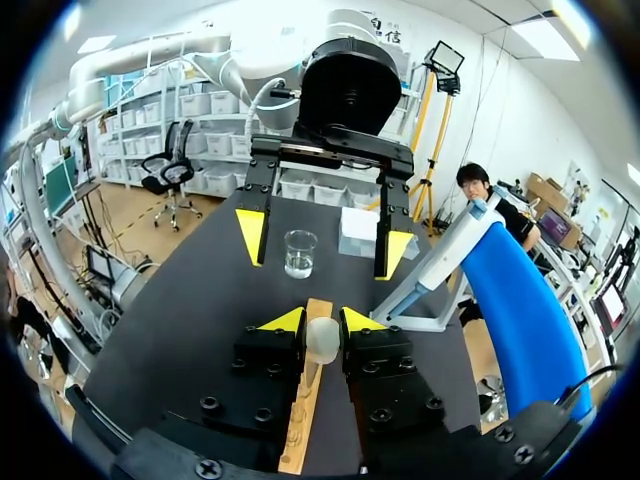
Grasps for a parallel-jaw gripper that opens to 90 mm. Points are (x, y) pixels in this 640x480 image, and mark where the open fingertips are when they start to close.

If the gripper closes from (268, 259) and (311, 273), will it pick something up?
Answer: No

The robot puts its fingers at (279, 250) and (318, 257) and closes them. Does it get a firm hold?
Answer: Yes

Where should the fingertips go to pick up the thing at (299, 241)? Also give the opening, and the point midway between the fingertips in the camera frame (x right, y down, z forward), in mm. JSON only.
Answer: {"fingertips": [[279, 249], [320, 253]], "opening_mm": 84, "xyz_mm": [-50, 37, 423]}

